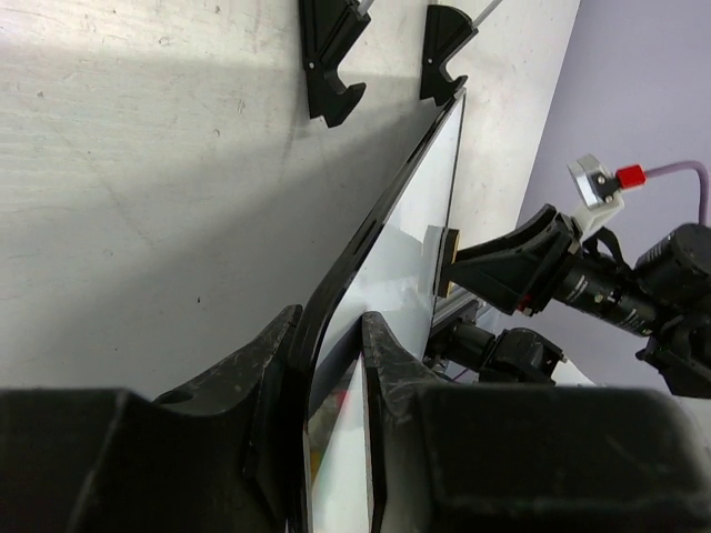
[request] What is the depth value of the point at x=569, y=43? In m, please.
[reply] about 0.716 metres
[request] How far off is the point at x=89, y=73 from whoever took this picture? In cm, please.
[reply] about 16.8 centimetres
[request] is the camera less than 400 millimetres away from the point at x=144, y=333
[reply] yes
